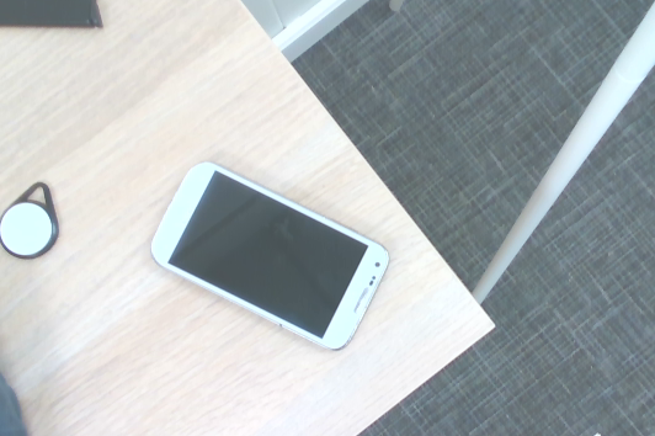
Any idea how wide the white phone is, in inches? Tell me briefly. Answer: I'd estimate 2.5 inches.
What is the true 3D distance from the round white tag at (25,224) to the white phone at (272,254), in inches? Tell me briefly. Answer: I get 5.4 inches.
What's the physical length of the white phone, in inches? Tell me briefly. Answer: Approximately 4.7 inches.
